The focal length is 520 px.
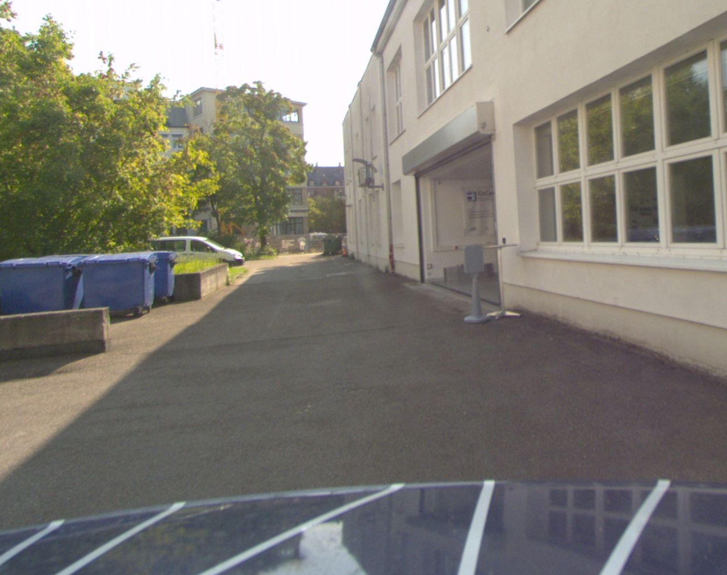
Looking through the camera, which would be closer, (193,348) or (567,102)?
(567,102)

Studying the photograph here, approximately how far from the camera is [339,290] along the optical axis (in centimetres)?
1621

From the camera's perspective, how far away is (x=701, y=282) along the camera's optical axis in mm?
4264

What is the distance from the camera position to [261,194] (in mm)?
43648

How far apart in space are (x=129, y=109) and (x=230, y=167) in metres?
32.6

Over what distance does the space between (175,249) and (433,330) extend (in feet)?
78.7

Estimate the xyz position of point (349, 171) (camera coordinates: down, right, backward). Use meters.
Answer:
(-7.36, -0.66, -33.63)

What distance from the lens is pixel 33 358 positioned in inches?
308

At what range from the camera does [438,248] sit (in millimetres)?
15248

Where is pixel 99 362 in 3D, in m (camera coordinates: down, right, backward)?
(0.91, -3.23, -7.91)

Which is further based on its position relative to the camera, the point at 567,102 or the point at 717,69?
the point at 567,102

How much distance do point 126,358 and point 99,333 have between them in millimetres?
892

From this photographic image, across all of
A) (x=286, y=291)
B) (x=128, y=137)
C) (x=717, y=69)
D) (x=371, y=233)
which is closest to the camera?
(x=717, y=69)

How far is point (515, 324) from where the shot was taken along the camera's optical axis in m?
7.90

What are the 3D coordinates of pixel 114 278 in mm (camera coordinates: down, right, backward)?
(-268, -4815, -12187)

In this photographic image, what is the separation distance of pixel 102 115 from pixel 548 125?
1264 centimetres

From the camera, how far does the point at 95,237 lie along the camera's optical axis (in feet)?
57.9

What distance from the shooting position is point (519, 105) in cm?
734

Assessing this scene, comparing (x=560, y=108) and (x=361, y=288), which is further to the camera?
(x=361, y=288)

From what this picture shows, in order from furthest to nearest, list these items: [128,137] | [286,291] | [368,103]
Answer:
1. [368,103]
2. [128,137]
3. [286,291]

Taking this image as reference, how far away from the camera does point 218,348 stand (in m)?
8.85

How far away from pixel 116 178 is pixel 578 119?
46.3 feet

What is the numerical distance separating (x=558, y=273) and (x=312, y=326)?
4.99 m
